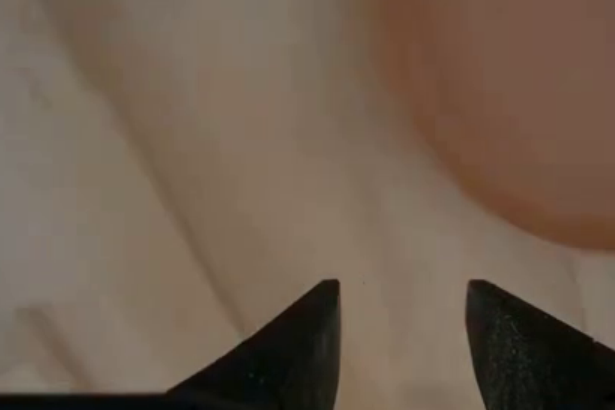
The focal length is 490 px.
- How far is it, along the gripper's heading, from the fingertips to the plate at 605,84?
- 75 millimeters
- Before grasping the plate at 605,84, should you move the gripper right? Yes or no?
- yes
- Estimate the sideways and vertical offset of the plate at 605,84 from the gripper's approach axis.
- 71 millimeters to the right, 43 millimeters up
